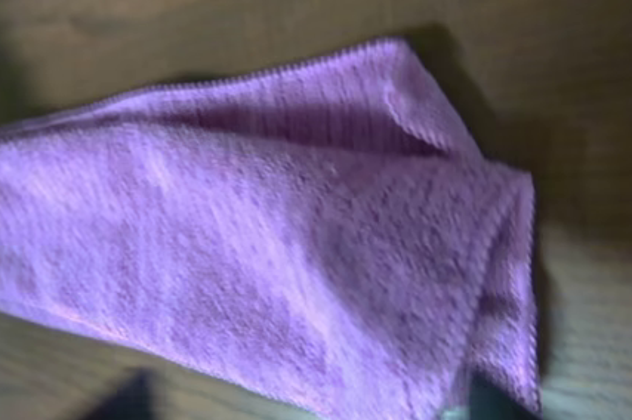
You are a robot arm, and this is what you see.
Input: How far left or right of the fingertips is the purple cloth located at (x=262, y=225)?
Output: Maybe 12 millimetres left.
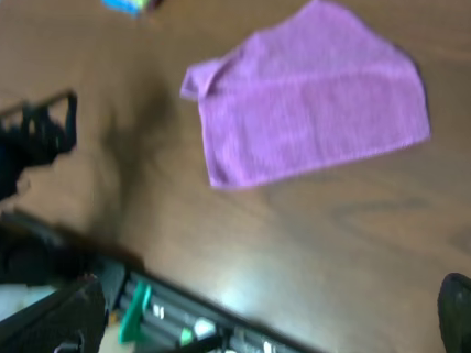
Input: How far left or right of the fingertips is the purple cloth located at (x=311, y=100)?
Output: Maybe 59 millimetres right.
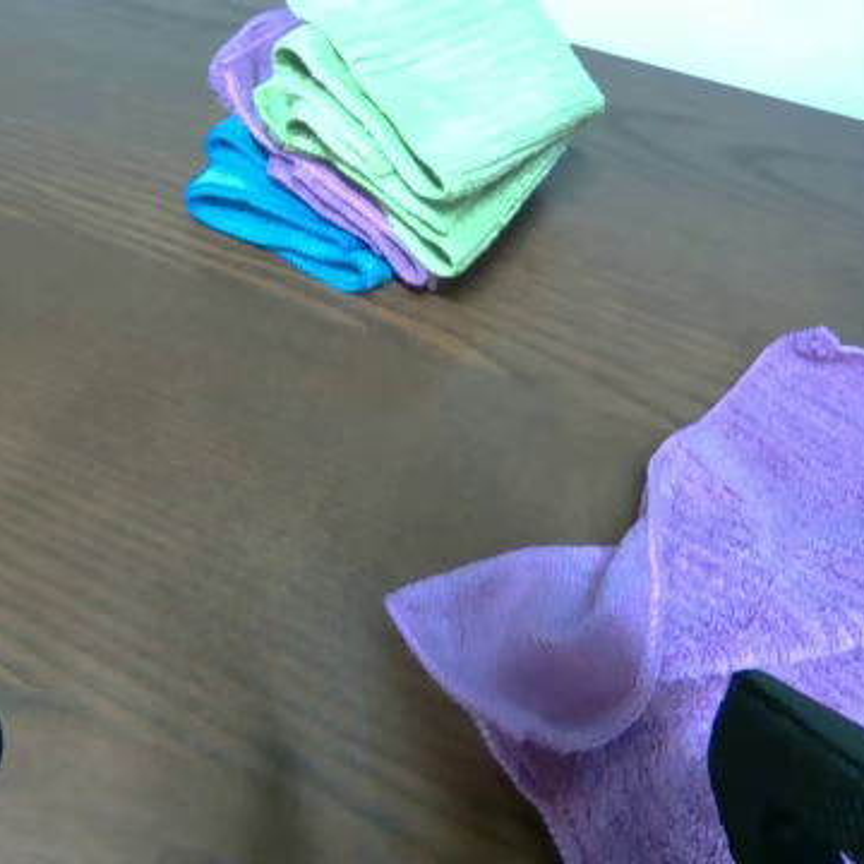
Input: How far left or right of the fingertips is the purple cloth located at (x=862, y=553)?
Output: Maybe 167 millimetres right.
